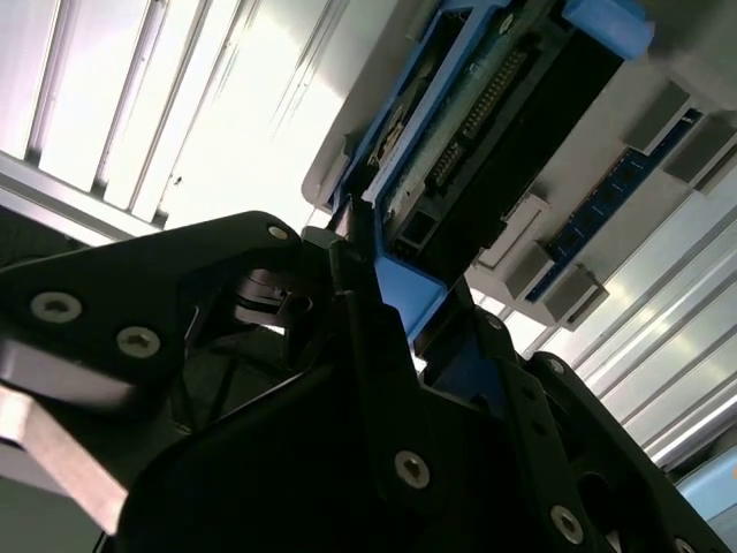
* **the spot at [194, 230] depth (from camera):** 9.5 cm
* **depth of the spot at [643, 280]:** 32.0 cm
* **measured depth of the spot at [552, 29]:** 9.5 cm
